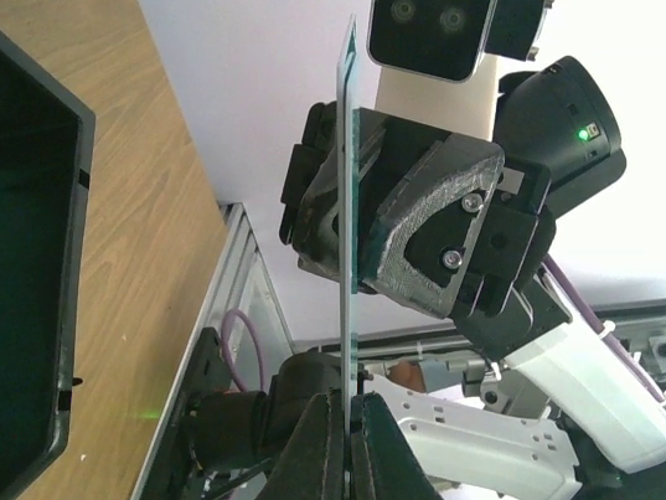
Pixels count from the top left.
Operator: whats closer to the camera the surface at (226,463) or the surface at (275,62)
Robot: the surface at (226,463)
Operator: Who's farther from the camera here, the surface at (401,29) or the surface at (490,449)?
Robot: the surface at (490,449)
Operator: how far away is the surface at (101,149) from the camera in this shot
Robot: 14.0 inches
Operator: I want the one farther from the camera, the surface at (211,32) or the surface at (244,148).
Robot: the surface at (244,148)
